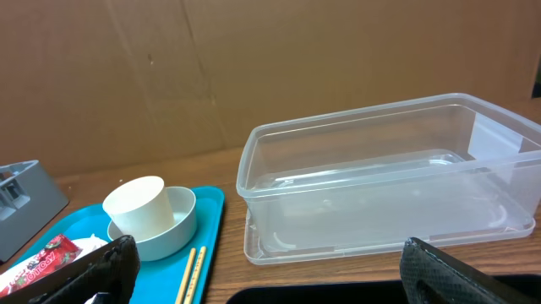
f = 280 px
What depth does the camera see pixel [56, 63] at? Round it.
58 centimeters.
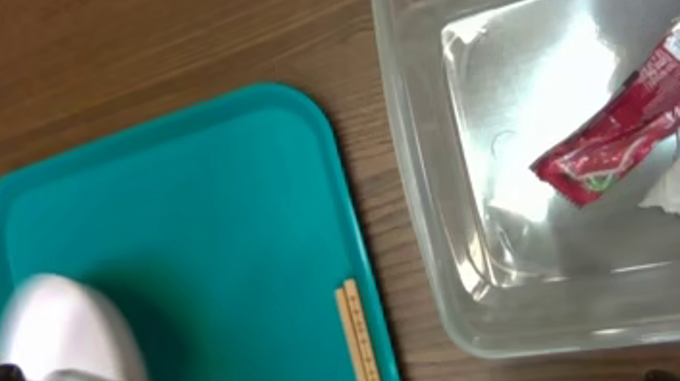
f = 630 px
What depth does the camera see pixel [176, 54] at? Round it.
44 centimeters.
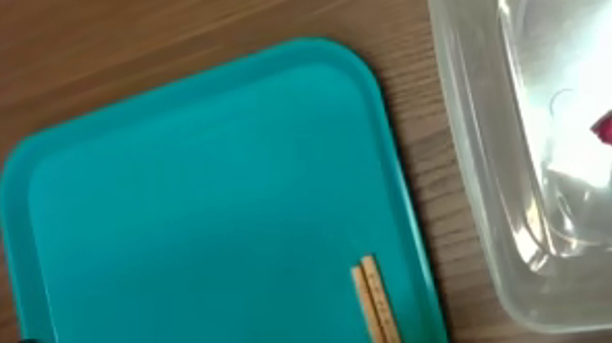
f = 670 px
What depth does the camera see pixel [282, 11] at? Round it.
42 centimeters.
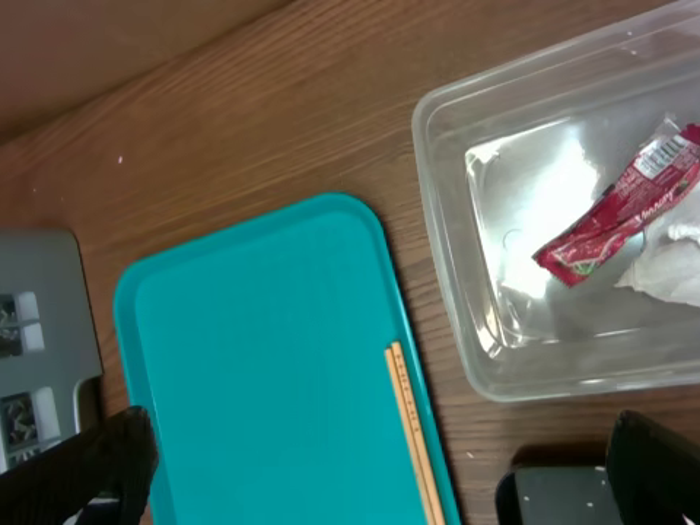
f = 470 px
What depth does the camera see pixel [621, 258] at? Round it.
32 centimeters.
